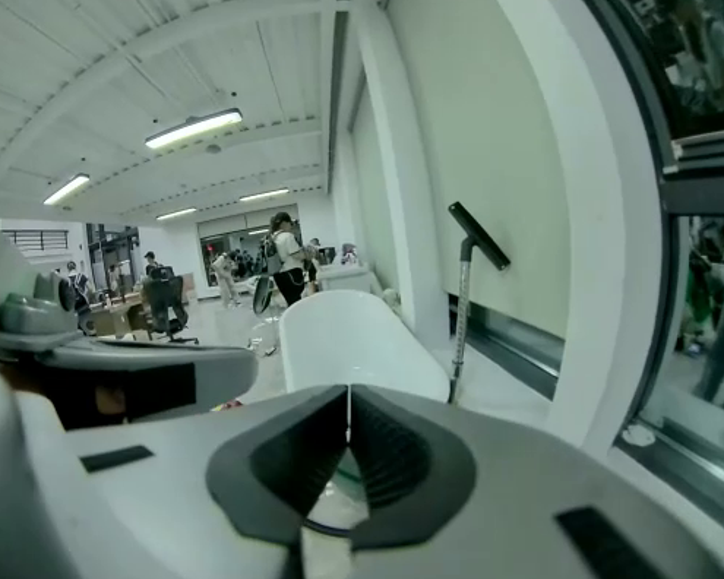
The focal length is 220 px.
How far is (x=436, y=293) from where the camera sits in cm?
111.5

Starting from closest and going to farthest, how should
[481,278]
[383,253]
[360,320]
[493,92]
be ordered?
[493,92] < [481,278] < [360,320] < [383,253]

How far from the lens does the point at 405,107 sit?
0.935 metres

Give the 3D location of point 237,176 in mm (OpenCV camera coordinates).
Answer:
(-2844, -2575, 4228)

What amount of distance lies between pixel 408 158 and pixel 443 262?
1.806 feet

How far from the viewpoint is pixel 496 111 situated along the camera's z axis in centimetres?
49.0

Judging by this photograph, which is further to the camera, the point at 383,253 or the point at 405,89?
the point at 383,253

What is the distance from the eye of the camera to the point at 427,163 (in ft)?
3.226

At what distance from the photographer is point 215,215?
4.971m

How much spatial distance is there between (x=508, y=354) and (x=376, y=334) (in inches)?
30.96

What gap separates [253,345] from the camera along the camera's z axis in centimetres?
259.2

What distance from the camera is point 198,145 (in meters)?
2.509

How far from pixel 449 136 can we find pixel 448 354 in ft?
3.321

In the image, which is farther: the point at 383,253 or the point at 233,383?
the point at 383,253

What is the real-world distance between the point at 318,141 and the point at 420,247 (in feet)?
11.900

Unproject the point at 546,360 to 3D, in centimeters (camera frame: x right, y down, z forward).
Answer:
(71.9, 28.7, 71.5)

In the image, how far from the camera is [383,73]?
0.891 m

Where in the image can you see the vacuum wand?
(464, 299)
